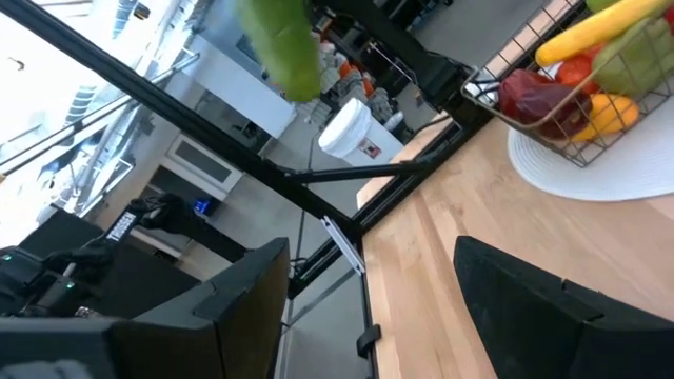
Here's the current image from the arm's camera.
The point at 21,133 closer than the point at 493,80? Write 1 for yes and 0 for no.
=> 0
Measure the straight-line distance from the point at 436,342 to the point at 437,80. Give it in centimetres.
=> Roughly 44.1cm
Distance from camera: which is greater, the point at 437,80 or the point at 600,203?
=> The point at 437,80
Which has the lower depth value, the point at 213,21 or the point at 77,100?
=> The point at 77,100
How far off is the point at 436,342 from whoever took this picture, in centimetres?
=> Roughly 47.4cm
